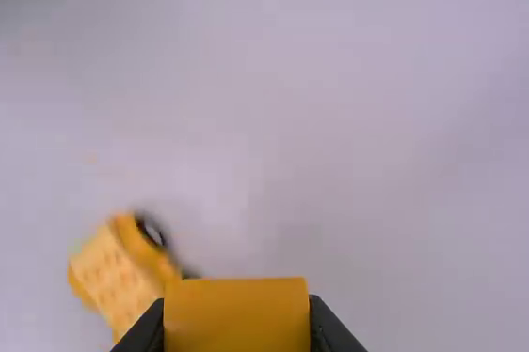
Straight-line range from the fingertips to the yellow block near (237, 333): 0.7 inches.
